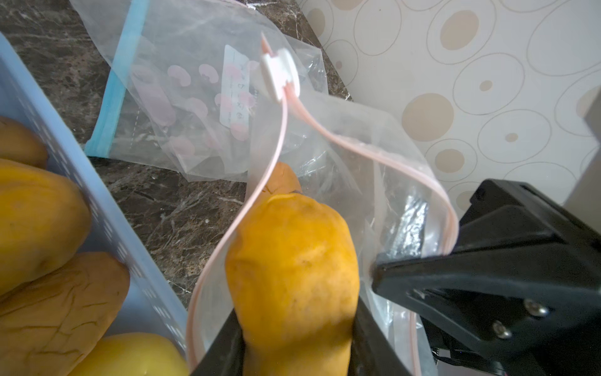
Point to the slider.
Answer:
(279, 74)

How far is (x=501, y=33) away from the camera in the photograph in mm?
370

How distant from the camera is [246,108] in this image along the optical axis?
0.293 meters

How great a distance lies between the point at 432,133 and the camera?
500mm

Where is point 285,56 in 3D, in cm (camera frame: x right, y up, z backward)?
(-0.4, 4.3, -7.4)

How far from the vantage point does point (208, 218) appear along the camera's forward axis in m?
0.222

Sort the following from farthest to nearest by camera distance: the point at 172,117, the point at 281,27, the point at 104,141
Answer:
the point at 281,27 > the point at 172,117 > the point at 104,141

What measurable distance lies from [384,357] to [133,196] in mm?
218

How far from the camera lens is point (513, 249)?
93mm

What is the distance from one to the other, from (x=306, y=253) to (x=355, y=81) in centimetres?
56.7

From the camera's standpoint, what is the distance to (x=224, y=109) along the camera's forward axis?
0.888 ft

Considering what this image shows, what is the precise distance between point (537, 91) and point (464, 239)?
481 mm

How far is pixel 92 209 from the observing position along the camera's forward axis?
0.417 feet

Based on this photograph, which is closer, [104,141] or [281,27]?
[104,141]

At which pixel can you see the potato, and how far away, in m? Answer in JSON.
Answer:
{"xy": [292, 260], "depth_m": 0.070}

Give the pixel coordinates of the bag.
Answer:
(357, 156)

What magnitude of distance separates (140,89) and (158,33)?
7.9 centimetres

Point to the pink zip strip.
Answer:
[325,130]

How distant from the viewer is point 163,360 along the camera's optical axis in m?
0.136

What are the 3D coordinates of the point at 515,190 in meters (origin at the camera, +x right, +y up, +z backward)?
(0.126, -0.002, -0.122)

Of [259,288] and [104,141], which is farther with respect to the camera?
[104,141]
